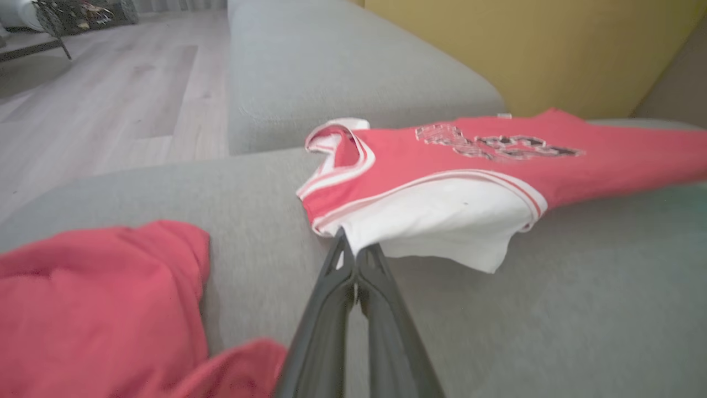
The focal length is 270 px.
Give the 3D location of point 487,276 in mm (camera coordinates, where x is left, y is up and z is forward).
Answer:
(-92, -45, 185)

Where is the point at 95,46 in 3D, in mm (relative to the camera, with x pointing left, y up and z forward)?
(1765, 1127, 1730)

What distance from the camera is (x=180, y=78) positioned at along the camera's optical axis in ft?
4.472

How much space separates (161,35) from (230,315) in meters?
2.627

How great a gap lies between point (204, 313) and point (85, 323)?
0.056 m

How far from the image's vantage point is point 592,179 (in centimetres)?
18.3

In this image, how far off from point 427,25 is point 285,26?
1.433 feet

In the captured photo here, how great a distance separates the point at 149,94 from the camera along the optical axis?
1.218m

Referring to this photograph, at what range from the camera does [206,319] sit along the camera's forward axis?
160 millimetres

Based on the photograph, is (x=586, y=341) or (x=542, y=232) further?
(x=542, y=232)

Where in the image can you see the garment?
(441, 166)

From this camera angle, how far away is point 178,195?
0.241 metres

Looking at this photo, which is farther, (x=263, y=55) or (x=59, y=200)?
(x=263, y=55)

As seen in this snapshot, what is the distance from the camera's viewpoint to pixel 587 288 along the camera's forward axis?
0.593ft

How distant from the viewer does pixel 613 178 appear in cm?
18.7

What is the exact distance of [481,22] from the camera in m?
0.639

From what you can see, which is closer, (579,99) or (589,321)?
(589,321)

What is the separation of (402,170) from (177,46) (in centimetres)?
222.8
